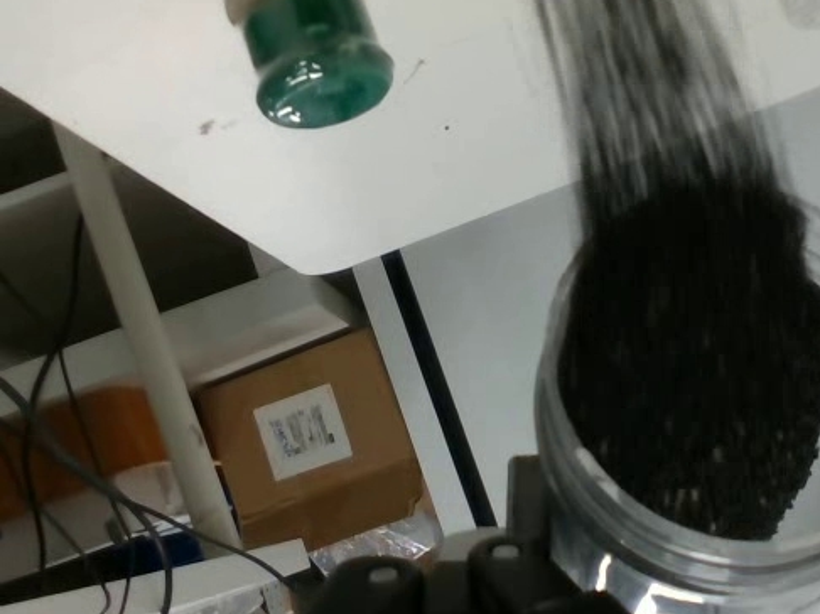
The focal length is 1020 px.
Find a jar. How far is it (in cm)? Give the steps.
Position in the image: (321, 61)
Opposite edges: (252, 58), (369, 21)
Apparent span = √((369 − 252)² + (58 − 21)²) = 123 px
Real span ≈ 3.1 cm
Depth = focal length × real span / apparent span = 1020 × 3.1 / 123 = 25.7 cm
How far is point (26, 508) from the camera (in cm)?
114.2
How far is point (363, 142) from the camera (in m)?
0.553
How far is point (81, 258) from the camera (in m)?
1.264
